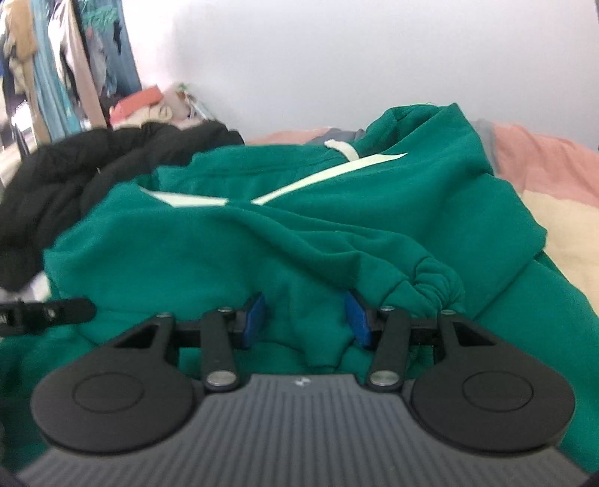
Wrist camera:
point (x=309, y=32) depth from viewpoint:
114.7 cm
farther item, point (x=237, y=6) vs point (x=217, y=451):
Point (x=237, y=6)
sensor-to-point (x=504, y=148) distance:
29.8 cm
